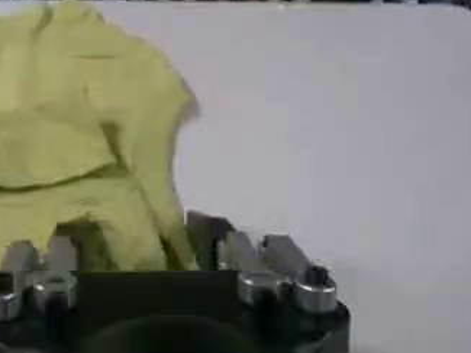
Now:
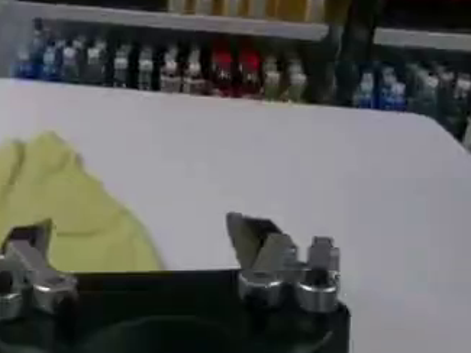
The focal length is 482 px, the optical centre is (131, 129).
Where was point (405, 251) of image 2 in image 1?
[452, 142]
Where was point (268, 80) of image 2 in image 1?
hidden
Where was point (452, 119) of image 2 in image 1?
hidden
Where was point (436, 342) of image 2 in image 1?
out of view
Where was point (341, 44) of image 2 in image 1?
out of view
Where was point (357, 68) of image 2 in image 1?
out of view
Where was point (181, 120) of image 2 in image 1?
[174, 26]
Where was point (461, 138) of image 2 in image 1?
out of view
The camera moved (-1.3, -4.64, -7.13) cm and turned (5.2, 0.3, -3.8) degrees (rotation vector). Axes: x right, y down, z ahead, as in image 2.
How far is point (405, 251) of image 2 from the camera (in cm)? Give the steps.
Same point in image 1: (452, 142)
Lens distortion: small
Corrected for the turn = (452, 142) rotated by (-5.2, -0.3, 3.8) degrees = (448, 207)
Shift in y = 207 - 251 = -44 px
Pixels from centre = 207 - 129 = 78 px
Depth = (focal length * move down - pixels from centre * move ahead) / shift = (482 * (-4.64) - 78 * (-7.13)) / (-44) = (-2236.48 - (-556.14)) / (-44) = -1680.34 / (-44) = 38.2 cm
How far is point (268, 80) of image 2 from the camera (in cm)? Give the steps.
Same point in image 1: hidden, so can't triangulate
Depth ~ 133.4 cm
